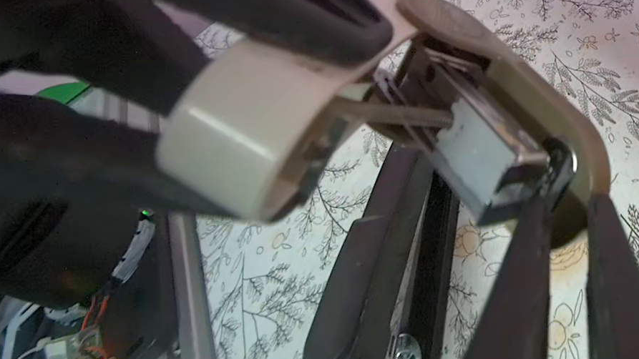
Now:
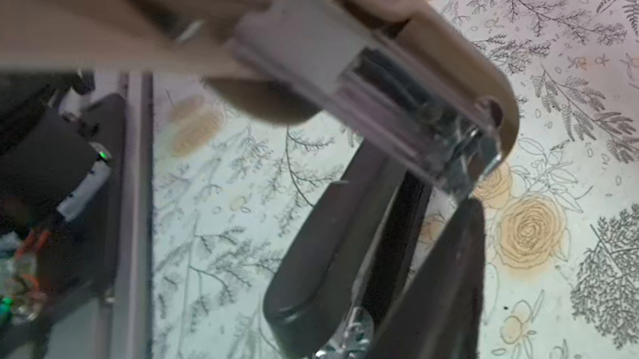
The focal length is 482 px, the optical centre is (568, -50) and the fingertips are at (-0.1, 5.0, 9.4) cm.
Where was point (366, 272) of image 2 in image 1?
[406, 294]
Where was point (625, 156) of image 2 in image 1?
out of view
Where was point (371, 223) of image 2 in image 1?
[403, 244]
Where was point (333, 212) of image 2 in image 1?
[358, 255]
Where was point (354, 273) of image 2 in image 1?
[392, 302]
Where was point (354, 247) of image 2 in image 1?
[386, 283]
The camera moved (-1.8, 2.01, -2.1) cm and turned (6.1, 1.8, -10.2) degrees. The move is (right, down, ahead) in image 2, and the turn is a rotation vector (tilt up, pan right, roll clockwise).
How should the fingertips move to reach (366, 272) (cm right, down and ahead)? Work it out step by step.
In image 1: (406, 294)
Lens distortion: small
Without the rotation = (406, 294) rotated by (-6.1, -1.8, 10.2) degrees = (305, 343)
Shift in y = 343 - 272 = 71 px
Pixels from centre = 343 - (-50) = 393 px
Depth = (focal length * move down - pixels from centre * move ahead) / shift = (482 * 2.01 - 393 * (-2.1)) / 71 = (968.82 - (-825.3)) / 71 = 1794.12 / 71 = 25.3 cm
Right of the camera ~ -10.6 cm
Down from the camera ~ 15.9 cm
Offset = (right, down, depth) - fingertips = (-10.6, 15.9, 25.3) - (-0.1, 5.0, 9.4) = (-10.5, 10.9, 15.9) cm
If I closed now, would that point be between the fingertips? no
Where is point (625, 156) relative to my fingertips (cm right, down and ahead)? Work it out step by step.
In image 1: out of view, so can't triangulate
Depth by eye ~ 28.9 cm
Right of the camera ~ 3.4 cm
Down from the camera ~ 11.6 cm
Offset = (right, down, depth) - fingertips = (3.4, 11.6, 28.9) - (-0.1, 5.0, 9.4) = (3.5, 6.6, 19.5) cm
If I closed now, would that point be between the fingertips? no
